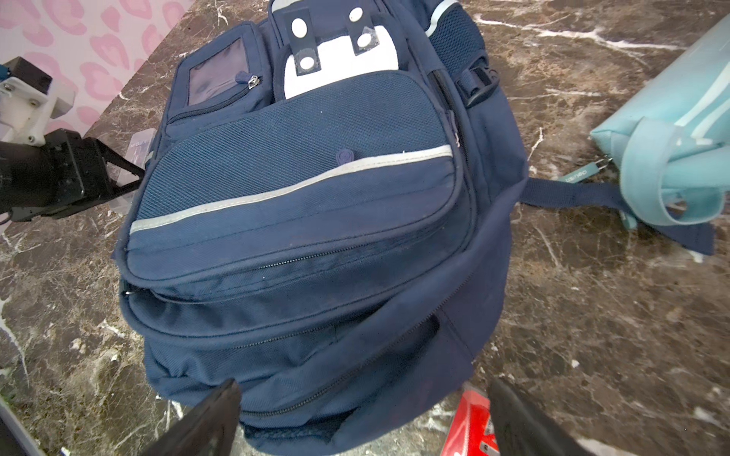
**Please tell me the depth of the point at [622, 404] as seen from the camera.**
6.6 inches

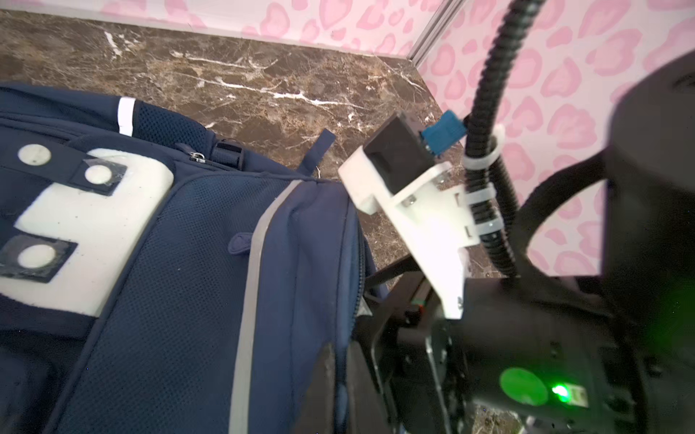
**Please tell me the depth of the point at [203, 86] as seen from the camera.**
13.9 inches

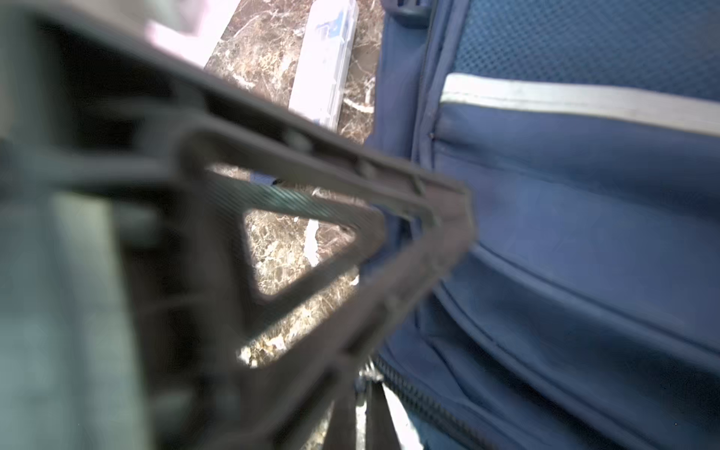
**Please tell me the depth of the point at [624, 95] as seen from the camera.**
2.5 inches

